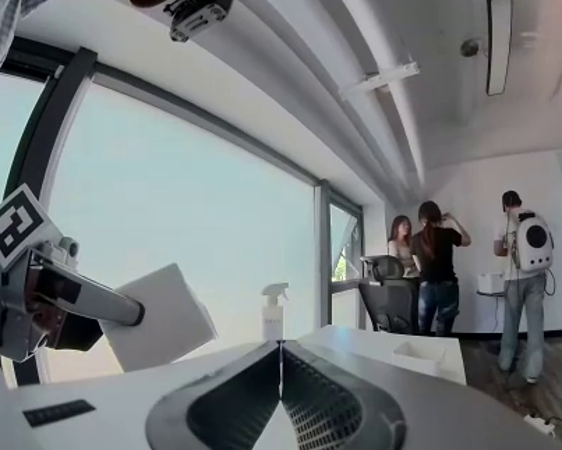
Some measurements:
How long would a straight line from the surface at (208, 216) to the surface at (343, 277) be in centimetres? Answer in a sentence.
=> The distance is about 171.6 centimeters.
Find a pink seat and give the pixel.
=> There isn't a pink seat in this view.
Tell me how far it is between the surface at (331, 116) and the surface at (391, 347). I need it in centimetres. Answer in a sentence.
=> That's roughly 136.5 centimeters.
